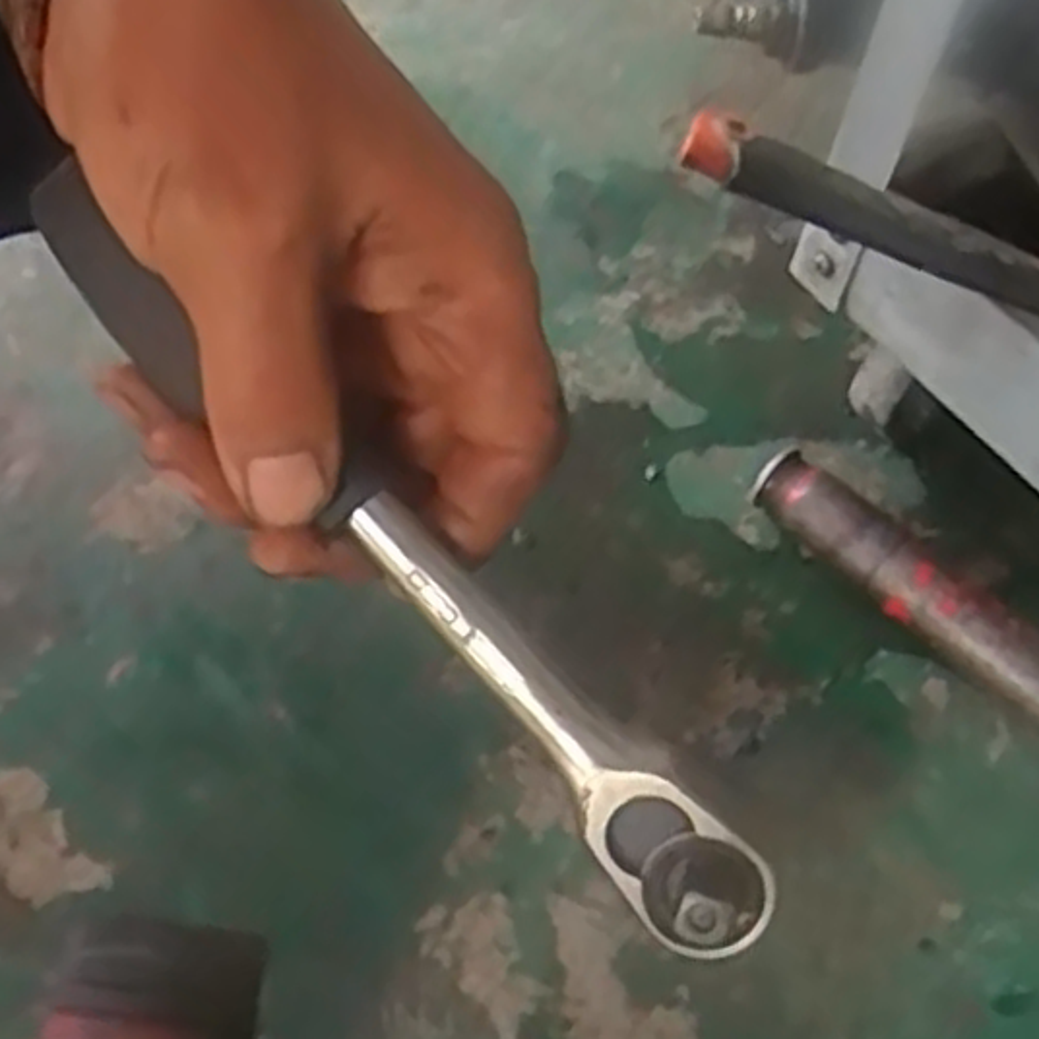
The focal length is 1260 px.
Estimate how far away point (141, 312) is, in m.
0.231
